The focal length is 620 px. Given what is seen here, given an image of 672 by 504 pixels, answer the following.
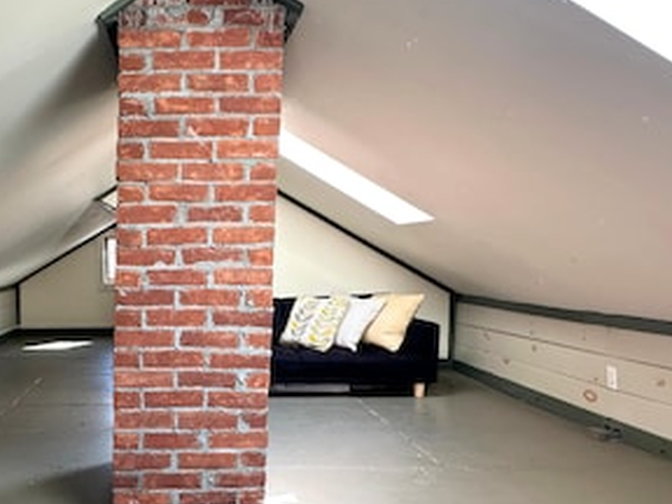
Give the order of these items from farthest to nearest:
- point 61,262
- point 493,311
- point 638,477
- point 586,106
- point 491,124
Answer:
point 61,262
point 493,311
point 638,477
point 491,124
point 586,106

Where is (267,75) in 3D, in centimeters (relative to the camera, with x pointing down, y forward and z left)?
(-63, 234, 28)

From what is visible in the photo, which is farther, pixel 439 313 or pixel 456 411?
pixel 439 313

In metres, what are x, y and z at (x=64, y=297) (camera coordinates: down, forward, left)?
(0.60, 7.58, 3.59)

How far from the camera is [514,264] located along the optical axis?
4226mm

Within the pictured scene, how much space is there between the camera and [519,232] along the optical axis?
141 inches

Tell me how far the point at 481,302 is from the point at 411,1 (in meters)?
3.97

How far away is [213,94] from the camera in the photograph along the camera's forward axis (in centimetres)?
227

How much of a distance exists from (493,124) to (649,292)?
1310 mm

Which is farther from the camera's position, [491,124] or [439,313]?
[439,313]

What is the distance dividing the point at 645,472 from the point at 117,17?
314 cm

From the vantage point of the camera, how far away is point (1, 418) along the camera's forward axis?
11.3 feet

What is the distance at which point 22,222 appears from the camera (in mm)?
4387

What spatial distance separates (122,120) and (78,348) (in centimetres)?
494

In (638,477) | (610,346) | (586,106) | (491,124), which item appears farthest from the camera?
(610,346)

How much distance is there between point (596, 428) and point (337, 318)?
1932 mm

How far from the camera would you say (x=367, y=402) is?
4656 mm

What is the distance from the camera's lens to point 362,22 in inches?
93.9

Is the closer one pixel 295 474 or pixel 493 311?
pixel 295 474

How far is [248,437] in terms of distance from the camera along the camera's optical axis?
2253mm

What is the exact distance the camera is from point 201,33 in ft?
7.47

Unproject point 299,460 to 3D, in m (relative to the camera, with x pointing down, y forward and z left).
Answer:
(1.06, 3.11, 0.20)

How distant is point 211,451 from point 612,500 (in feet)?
5.72
